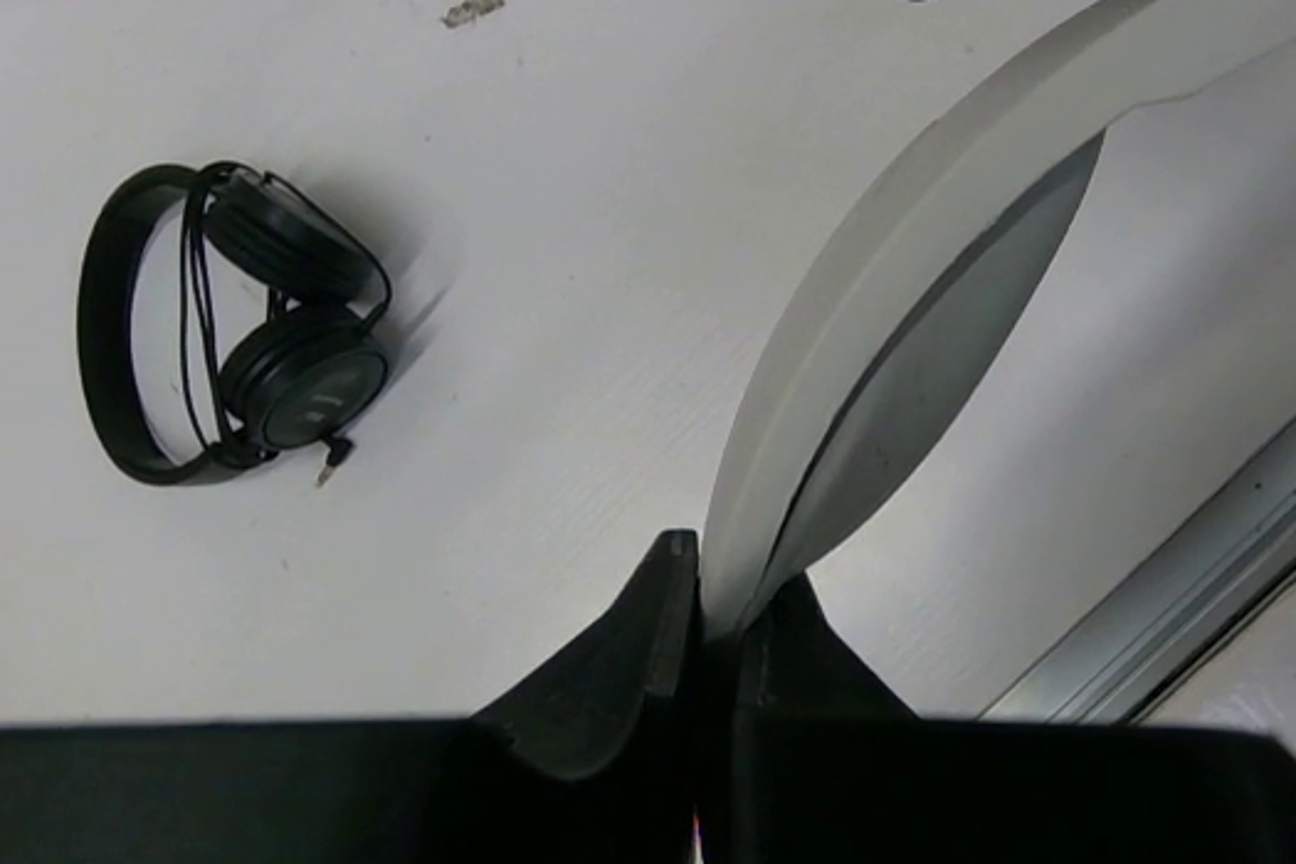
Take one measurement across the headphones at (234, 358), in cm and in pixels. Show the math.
True span ≈ 13.4 cm
Edges: (234, 164), (234, 472)
Apparent span = 472 - 164 = 308 px
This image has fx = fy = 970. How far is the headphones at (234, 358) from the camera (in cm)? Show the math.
Depth = focal length × true span / apparent span = 970 × 13.4 / 308 = 42.2 cm
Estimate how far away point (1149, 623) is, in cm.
38.3
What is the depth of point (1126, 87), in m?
0.09
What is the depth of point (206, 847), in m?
0.03
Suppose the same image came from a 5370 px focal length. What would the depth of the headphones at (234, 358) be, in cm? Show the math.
Depth = focal length × true span / apparent span = 5370 × 13.4 / 308 = 233.6 cm
